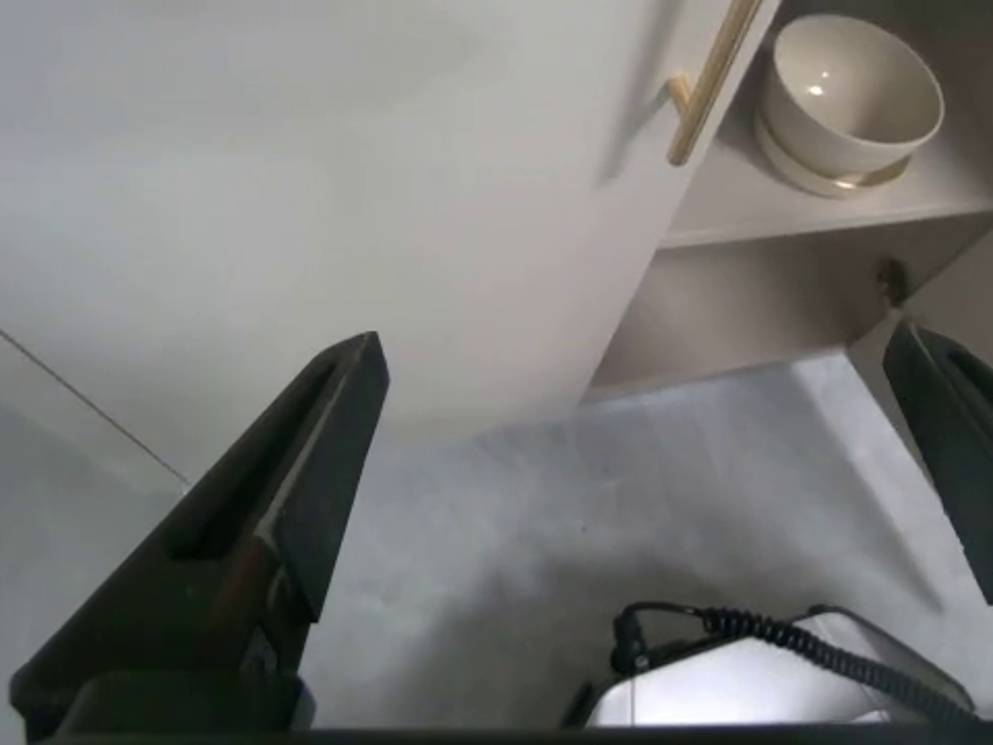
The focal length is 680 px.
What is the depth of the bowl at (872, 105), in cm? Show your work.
True size ~ 15.1 cm
Edge pixels: (766, 77), (940, 124)
Size in the image = sqrt((940 - 766)**2 + (124 - 77)**2) = 180 px
Depth = focal length * true size / size in the image = 680 * 15.1 / 180 = 57.0 cm
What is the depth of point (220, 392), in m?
0.495
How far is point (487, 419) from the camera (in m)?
0.720
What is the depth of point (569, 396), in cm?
72.9
